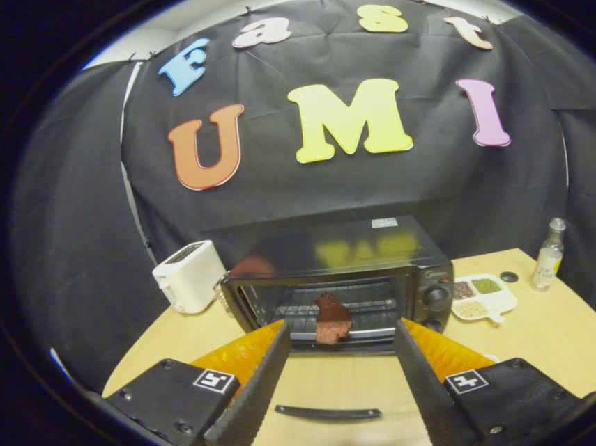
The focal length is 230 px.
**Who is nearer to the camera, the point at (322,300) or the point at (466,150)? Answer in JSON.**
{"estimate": "point at (322,300)"}

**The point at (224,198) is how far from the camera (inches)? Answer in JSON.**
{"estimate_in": 28.6}

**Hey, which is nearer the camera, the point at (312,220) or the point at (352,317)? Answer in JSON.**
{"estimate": "point at (352,317)"}

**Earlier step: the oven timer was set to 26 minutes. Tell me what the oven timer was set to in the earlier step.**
The oven timer was set to 26 minutes.

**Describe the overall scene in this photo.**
A two-fingered gripper with orange and black jaws faces a light wooden table holding a black toaster oven, a white toaster, a sectioned white dish and a bottle. The oven is open, with a reddish-brown item at its front. Behind the table hangs a black cloth backdrop with colorful letters on it.

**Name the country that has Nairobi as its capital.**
Nairobi is the capital of Kenya.

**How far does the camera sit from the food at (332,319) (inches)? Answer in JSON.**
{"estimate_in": 13.4}

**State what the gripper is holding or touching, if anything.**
Nothing, as far as can be seen.

